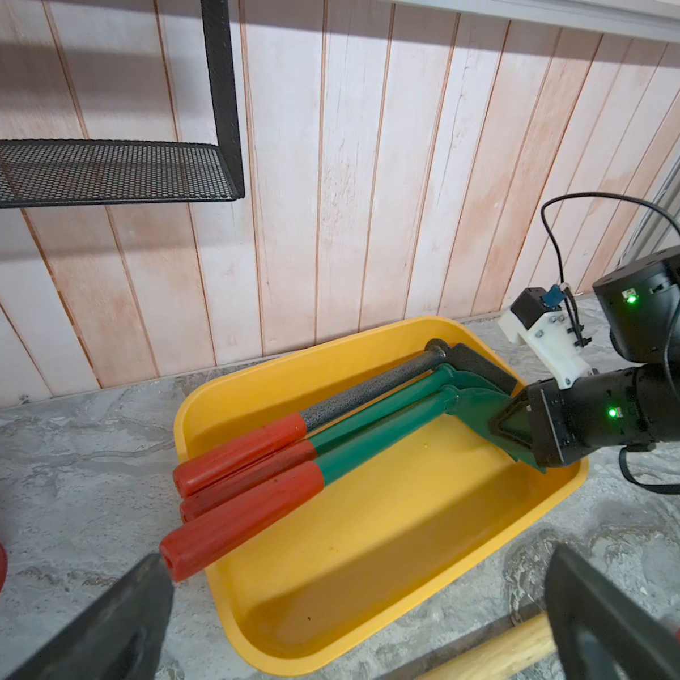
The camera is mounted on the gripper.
tcp to the yellow storage box at (x=383, y=530) along the approach axis, how far
Give it in m. Answer in JSON.

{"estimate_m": 0.184}

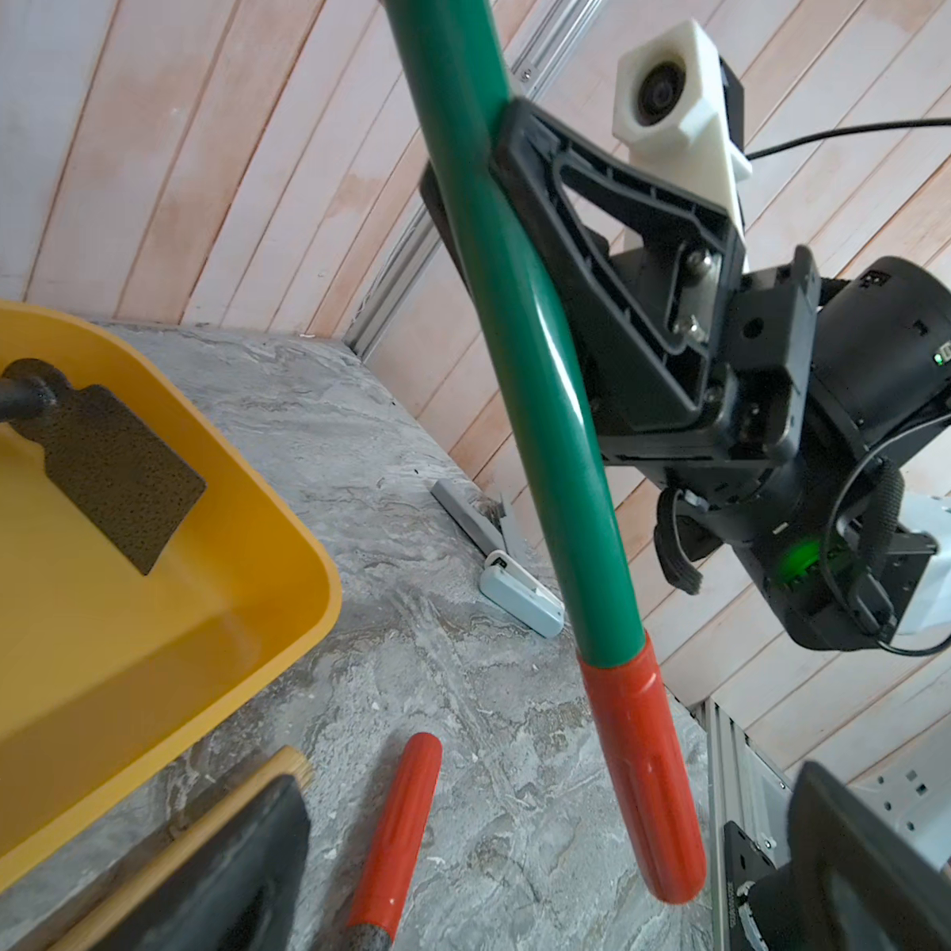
tcp to the green hoe at (x=526, y=371) along the approach axis, how far
Give it in m. Answer in JSON.

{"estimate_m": 0.058}

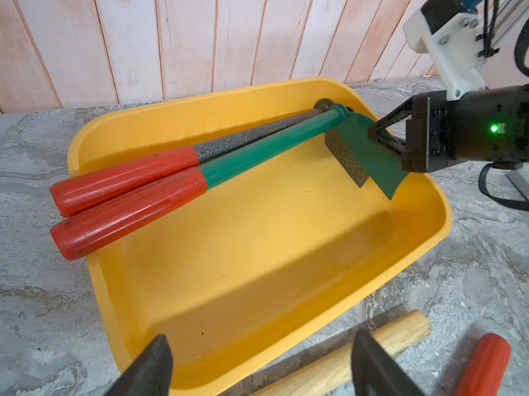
tcp to the storage box at (x=257, y=269) along the approach axis, how far
Give it in m. Answer in JSON.

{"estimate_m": 0.154}

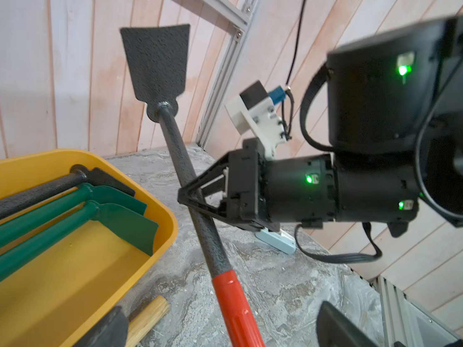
tcp to the yellow box at (x=168, y=224) along the approach axis, how far
Give it in m. Answer in JSON.

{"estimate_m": 0.215}

